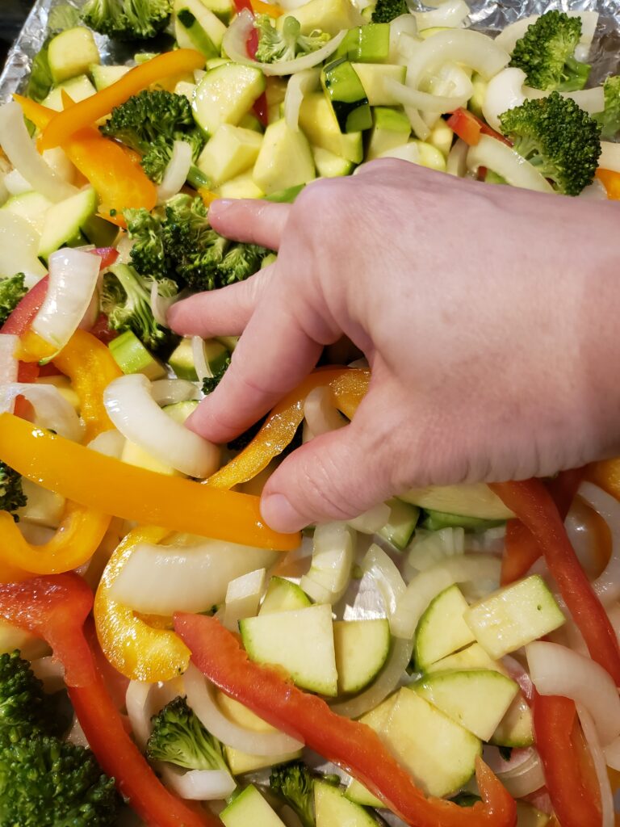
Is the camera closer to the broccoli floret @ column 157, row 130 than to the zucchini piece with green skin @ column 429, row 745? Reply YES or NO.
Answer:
NO
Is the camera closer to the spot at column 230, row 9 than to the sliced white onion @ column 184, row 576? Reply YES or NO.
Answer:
NO
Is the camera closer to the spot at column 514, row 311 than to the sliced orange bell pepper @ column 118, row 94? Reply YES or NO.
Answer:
YES
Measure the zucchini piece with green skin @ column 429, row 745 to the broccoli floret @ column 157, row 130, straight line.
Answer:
About 26.5 centimeters
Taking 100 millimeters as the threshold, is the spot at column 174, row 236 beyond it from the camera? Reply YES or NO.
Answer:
YES
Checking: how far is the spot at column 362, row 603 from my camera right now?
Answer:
About 30.4 centimeters
